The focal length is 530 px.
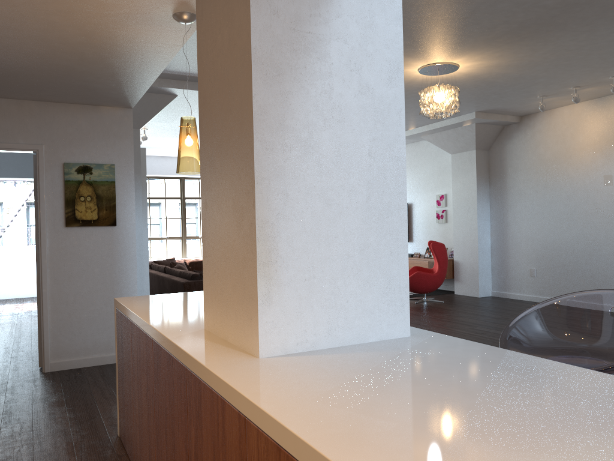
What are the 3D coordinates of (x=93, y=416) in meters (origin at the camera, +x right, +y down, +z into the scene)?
(-1.49, 1.29, 3.70)

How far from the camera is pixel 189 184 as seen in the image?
12794 mm

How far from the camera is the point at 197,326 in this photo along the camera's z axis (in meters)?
2.28

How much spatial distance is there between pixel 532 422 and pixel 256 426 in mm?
606

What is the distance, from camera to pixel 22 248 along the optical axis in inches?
426

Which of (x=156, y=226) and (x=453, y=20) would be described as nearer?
(x=453, y=20)

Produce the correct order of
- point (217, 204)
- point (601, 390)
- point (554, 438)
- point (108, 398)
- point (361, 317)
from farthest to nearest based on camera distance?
point (108, 398) > point (217, 204) > point (361, 317) > point (601, 390) > point (554, 438)

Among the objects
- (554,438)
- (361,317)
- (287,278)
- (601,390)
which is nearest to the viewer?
(554,438)

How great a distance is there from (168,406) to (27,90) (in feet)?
11.9

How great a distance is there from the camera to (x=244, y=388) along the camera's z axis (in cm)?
137

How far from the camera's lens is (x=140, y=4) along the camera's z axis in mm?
2879

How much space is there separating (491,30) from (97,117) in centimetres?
377

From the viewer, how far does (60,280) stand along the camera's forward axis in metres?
4.98

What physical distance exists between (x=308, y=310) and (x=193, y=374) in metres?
0.43

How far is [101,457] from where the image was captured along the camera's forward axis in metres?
3.01

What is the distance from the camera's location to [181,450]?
1.90 meters

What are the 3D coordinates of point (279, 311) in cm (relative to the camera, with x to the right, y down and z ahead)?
(-9, 26, 172)

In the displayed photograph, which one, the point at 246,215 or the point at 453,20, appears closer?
the point at 246,215

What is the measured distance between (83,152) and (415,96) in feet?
14.0

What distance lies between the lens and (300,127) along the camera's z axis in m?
1.76

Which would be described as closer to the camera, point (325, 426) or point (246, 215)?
point (325, 426)

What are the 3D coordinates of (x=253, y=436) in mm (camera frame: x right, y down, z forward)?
(-128, 491, 1266)

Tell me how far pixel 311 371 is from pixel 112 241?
13.6 ft
